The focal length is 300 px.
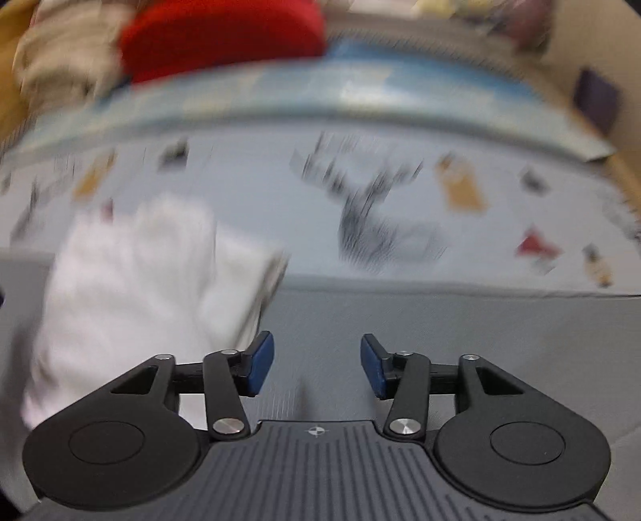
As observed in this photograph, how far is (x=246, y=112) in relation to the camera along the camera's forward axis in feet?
1.620

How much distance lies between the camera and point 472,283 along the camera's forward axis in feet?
0.959

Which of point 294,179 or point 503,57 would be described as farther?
point 503,57

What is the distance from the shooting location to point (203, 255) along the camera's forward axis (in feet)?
0.846

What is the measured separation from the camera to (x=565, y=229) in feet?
1.136

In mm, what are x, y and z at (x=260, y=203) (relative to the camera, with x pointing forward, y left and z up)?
(362, 71, 82)

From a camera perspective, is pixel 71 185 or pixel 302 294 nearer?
pixel 302 294

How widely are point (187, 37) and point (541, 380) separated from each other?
0.938m

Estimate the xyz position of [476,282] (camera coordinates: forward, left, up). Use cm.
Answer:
(29.3, -17.2, -1.4)

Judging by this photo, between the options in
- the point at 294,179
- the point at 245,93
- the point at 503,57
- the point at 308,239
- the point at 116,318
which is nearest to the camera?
the point at 116,318

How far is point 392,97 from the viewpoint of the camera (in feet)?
1.777

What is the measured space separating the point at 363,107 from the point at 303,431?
1.825ft

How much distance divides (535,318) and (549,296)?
0.147 feet

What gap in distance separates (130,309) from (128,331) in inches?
0.83

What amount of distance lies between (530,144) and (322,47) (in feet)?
1.822

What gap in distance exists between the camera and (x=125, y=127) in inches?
19.66

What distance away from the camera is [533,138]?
1.612 ft

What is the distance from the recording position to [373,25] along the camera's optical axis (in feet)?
2.821

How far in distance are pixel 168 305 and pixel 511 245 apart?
389 mm

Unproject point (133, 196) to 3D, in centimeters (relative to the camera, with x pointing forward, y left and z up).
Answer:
(37.8, 27.6, 10.8)

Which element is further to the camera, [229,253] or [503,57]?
[503,57]

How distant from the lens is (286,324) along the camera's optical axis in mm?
266

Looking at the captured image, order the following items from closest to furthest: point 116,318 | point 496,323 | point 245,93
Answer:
point 116,318
point 496,323
point 245,93
